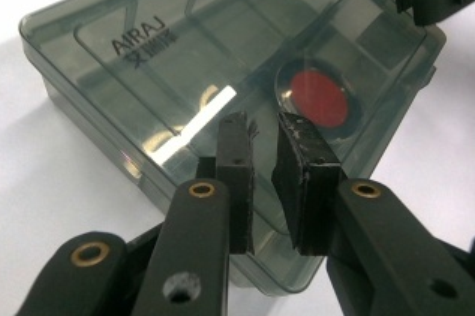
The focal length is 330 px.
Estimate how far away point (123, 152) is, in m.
0.117
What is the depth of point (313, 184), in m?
0.078
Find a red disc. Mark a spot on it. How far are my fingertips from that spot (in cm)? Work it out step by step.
Where the fingertips would meet: pixel (258, 142), depth ≈ 11.2 cm
Red disc: pixel (318, 96), depth ≈ 19.8 cm
Ahead = object depth − fingertip depth = 19.8 − 11.2 = 8.6 cm
Right of the fingertips ≈ 4.4 cm
Down from the fingertips ≈ -2.6 cm
Straight-line distance = √(ahead² + right² + down²) = √(8.6² + 4.4² + (-2.6)²) = 10.0 cm
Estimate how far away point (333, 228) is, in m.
0.079
